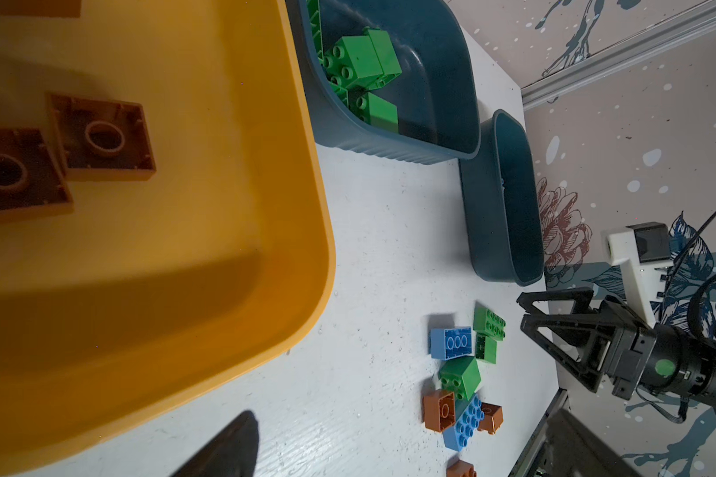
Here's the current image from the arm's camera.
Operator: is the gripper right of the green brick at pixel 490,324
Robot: no
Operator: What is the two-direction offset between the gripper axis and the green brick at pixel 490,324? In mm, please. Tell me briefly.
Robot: You'd move 132 mm right and 193 mm down.
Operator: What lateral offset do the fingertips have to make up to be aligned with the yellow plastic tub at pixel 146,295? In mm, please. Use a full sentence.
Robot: Measured left/right from the fingertips, the yellow plastic tub at pixel 146,295 sits 136 mm left.
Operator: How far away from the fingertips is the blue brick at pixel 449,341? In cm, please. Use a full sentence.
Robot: The gap from the gripper tips to the blue brick at pixel 449,341 is around 26.9 cm.
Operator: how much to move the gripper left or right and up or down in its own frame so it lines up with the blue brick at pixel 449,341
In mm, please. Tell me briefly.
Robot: Go 59 mm right and 158 mm down.
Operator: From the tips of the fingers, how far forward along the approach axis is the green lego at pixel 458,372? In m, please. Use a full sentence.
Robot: The fingertips would draw level with the green lego at pixel 458,372 after a forward move of 0.190 m.
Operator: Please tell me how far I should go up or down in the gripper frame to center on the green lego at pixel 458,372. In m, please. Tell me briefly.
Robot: Move the gripper 0.184 m down.
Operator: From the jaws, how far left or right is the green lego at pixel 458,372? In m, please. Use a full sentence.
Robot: The arm's lateral step to align the jaws with the green lego at pixel 458,372 is 0.068 m right.
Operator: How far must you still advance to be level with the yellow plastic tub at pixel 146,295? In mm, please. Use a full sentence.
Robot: Ignoring sideways offset, the yellow plastic tub at pixel 146,295 is ahead of the fingertips along the gripper's pointing direction by 74 mm.
